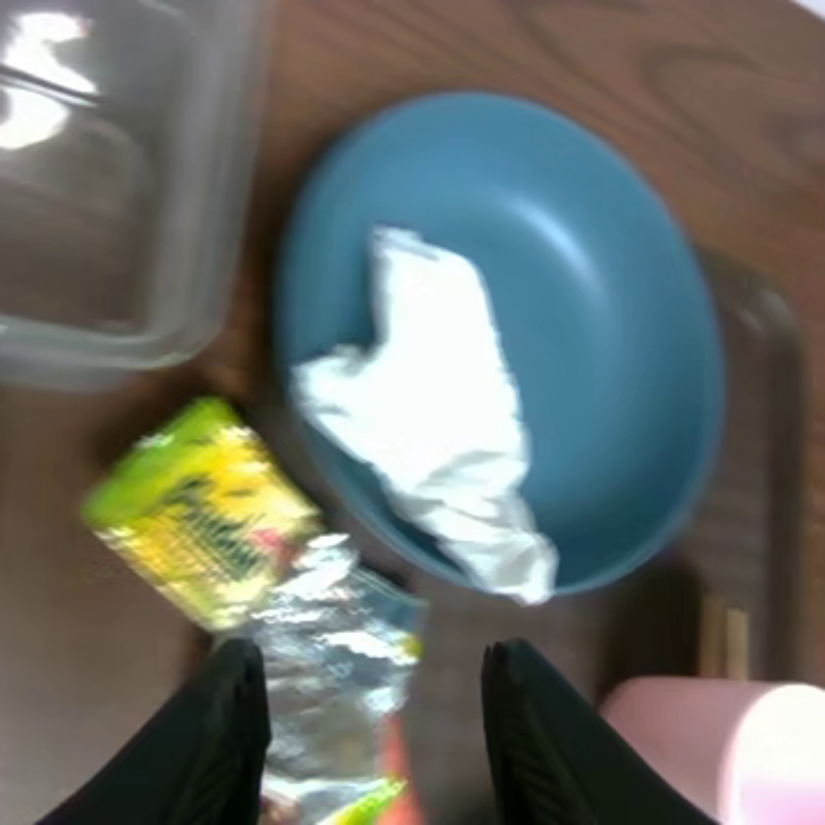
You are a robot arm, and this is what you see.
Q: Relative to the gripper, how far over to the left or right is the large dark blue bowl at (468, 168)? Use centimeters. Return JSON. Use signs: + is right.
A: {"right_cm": 4.0}
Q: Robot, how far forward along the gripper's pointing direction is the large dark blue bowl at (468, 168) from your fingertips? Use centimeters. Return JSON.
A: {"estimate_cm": 27.4}
